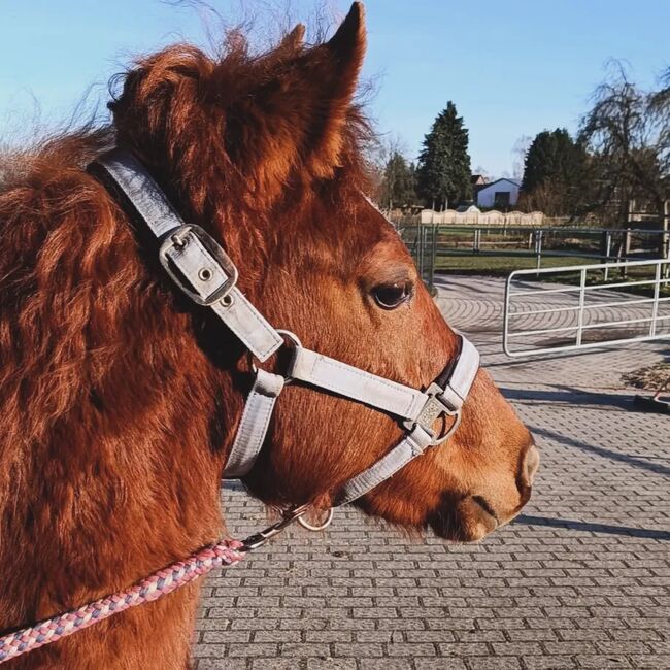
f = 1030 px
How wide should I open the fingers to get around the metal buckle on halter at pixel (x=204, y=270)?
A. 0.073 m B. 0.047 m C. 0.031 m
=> B. 0.047 m
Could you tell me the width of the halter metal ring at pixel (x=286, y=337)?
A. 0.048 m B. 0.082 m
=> A. 0.048 m
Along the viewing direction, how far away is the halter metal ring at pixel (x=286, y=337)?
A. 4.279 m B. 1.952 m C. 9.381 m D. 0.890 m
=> D. 0.890 m
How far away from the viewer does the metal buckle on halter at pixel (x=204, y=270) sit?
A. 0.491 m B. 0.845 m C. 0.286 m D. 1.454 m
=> B. 0.845 m
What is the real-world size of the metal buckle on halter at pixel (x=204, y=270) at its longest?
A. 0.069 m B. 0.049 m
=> A. 0.069 m
